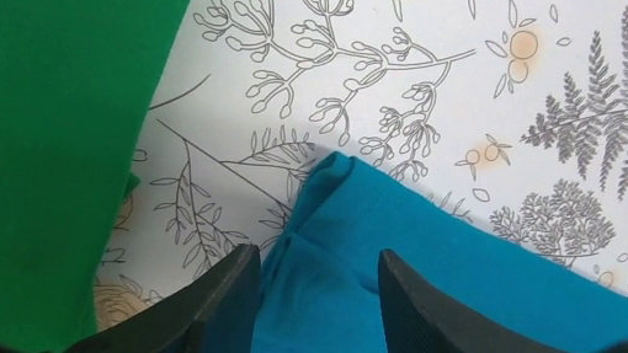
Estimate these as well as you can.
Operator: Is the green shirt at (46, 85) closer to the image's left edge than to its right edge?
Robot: yes
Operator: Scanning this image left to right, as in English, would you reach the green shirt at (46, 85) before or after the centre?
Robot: before
